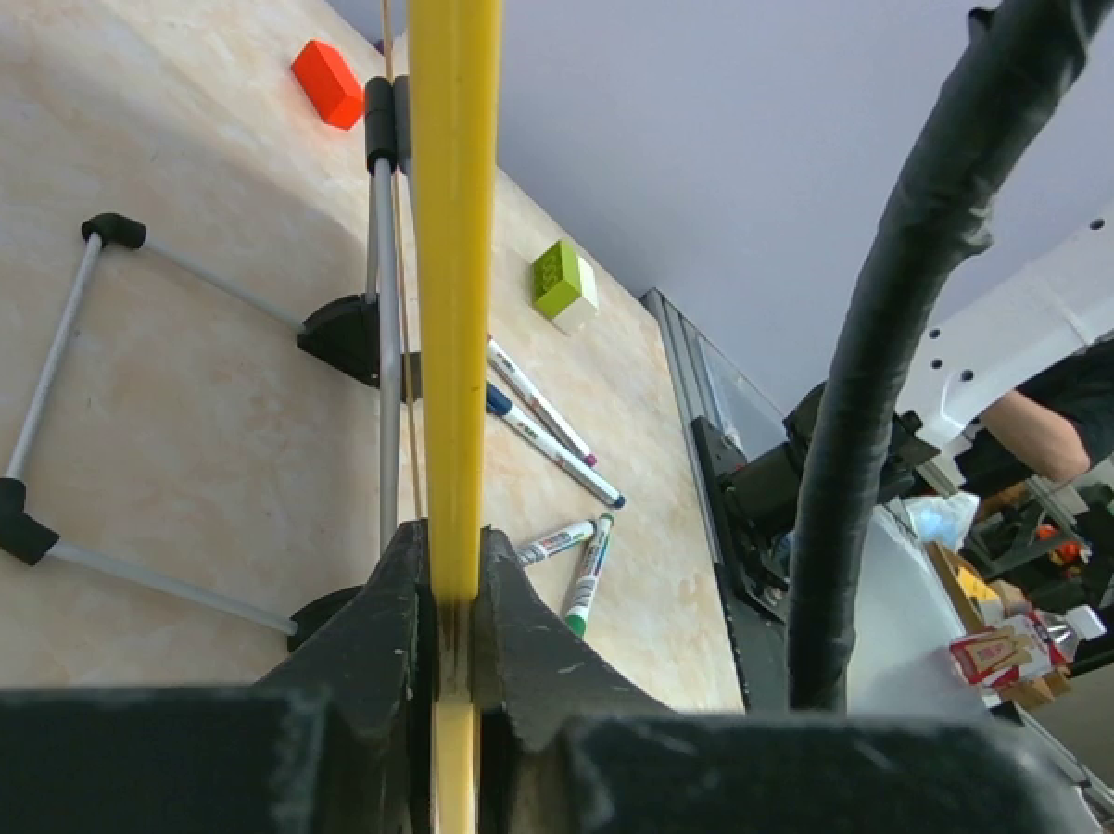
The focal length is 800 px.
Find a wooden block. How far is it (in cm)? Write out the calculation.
Pixel: (321, 73)
Edge pixels: (306, 45), (353, 122)
Size in pixels = √((353 − 306)² + (122 − 45)²) = 90 px
Physical size ≈ 5.7 cm
Distance = focal length × physical size ÷ size in pixels = 800 × 5.7 ÷ 90 = 50.7 cm
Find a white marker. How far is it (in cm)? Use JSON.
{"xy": [579, 445], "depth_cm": 49.7}
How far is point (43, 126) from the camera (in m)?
0.324
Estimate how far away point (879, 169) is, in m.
0.775
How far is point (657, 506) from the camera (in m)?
0.551
